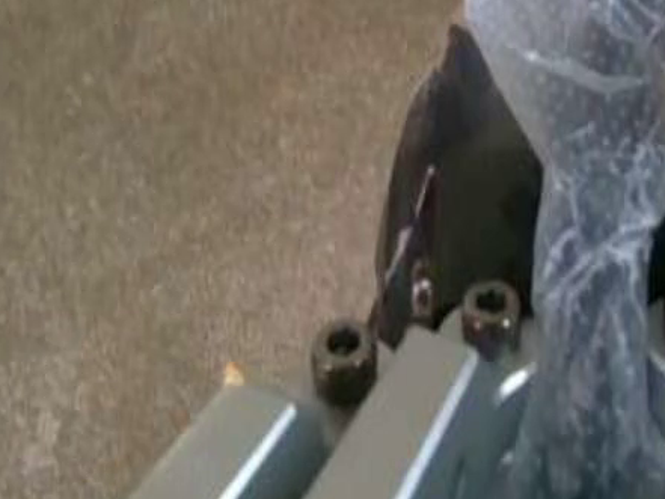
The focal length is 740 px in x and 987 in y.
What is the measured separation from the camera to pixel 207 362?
0.46m

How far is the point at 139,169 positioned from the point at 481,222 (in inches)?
15.87

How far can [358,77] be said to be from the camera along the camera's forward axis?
537 mm

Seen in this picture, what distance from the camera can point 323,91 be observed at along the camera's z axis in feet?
1.74

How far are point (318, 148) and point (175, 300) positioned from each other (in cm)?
11.9

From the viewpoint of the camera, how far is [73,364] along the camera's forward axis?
450 mm

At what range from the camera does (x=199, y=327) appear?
18.17 inches

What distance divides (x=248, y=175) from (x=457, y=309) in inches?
15.53

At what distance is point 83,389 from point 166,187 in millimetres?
103

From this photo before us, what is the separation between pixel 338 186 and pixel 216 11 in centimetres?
13.7

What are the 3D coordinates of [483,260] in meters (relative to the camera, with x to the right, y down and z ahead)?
(0.024, 0.001, 0.118)

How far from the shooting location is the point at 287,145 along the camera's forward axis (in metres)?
0.51

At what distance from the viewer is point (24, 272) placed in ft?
1.53

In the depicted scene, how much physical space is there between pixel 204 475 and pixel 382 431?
1.9cm

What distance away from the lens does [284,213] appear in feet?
1.62

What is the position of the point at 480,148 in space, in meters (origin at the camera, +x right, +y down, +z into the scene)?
(0.025, -0.013, 0.124)

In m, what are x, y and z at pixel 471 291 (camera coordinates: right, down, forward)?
(0.021, 0.005, 0.110)

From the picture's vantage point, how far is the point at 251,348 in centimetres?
46.0
